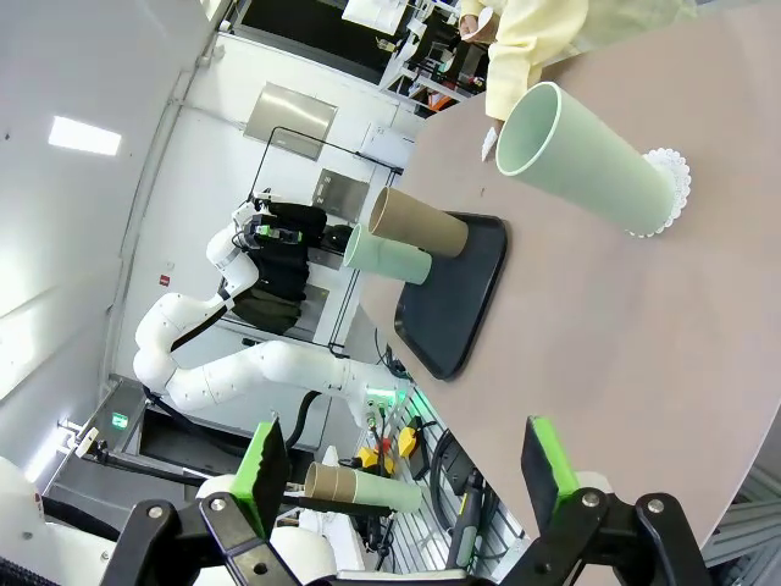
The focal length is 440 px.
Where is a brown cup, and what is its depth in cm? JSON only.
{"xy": [403, 219], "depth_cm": 69.2}
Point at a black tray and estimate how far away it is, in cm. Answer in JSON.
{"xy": [441, 311], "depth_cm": 75.8}
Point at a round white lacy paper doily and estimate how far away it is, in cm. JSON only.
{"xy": [665, 159], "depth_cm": 36.0}
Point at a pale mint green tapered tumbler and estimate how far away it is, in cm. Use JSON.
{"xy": [370, 253], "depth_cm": 80.9}
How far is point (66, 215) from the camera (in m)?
2.484
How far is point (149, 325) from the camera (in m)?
1.070
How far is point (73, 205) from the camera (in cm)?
255.6
